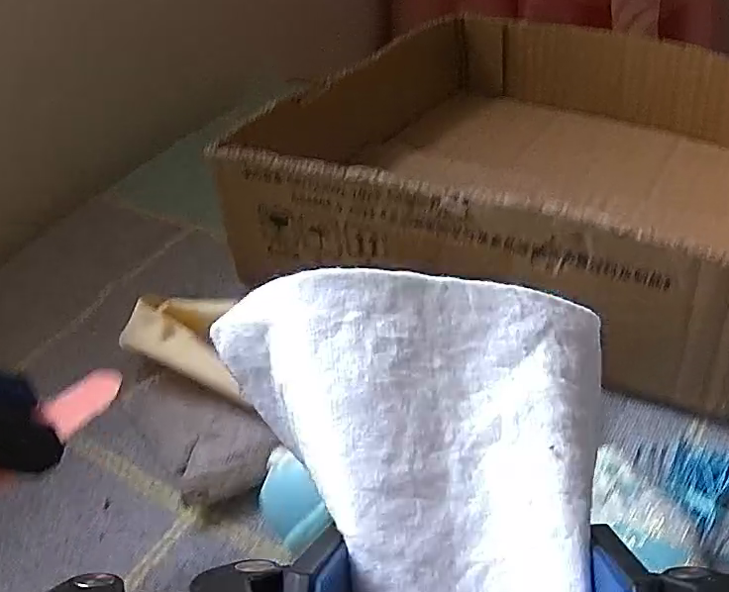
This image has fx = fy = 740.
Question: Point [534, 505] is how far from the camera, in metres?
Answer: Around 0.118 m.

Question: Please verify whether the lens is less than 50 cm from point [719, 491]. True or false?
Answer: True

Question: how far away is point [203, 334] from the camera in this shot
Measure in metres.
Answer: Roughly 0.300 m.

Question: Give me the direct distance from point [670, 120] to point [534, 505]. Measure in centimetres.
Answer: My estimate is 39.6 cm.

